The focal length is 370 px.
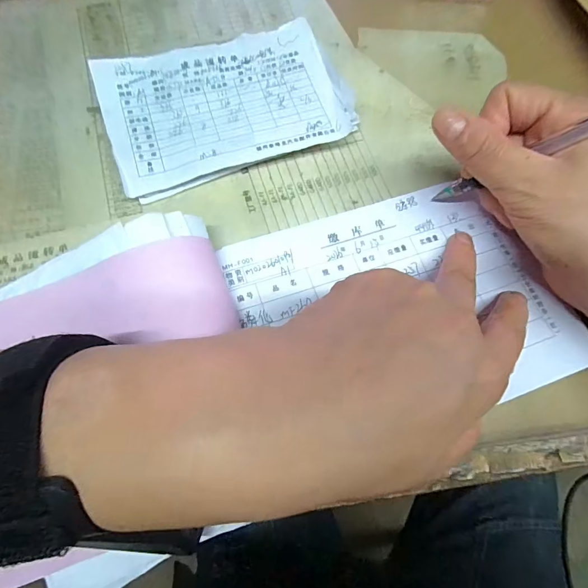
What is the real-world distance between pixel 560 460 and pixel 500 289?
0.307 ft

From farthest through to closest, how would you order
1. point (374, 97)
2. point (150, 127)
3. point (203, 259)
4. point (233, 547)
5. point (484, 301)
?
point (233, 547) > point (374, 97) > point (150, 127) > point (484, 301) > point (203, 259)

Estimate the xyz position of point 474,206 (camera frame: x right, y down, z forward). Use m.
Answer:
(0.113, -0.054, 0.229)

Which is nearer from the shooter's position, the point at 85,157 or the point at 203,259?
the point at 203,259

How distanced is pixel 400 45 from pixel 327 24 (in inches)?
2.31

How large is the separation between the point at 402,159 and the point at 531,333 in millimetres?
133

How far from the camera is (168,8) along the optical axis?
10.90 inches

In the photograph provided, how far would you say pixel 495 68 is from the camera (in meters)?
0.275

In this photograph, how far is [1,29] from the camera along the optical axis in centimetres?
26.8

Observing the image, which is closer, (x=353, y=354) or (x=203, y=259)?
(x=353, y=354)

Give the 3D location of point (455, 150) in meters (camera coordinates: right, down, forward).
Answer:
(0.083, -0.074, 0.188)

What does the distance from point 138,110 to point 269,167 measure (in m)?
0.092

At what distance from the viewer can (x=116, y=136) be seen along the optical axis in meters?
0.228

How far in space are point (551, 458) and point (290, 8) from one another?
352 millimetres

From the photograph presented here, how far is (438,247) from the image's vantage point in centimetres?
21.8

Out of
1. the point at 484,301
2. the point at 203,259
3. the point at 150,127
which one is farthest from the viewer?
the point at 150,127

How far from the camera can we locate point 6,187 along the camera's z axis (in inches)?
9.03

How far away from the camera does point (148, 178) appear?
0.223 metres

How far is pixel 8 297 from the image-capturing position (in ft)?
0.627

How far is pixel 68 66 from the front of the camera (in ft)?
0.839

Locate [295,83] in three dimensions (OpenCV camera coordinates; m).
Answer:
(0.001, -0.143, 0.249)

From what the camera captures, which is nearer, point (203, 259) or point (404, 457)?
point (404, 457)

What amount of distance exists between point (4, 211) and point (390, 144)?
249mm
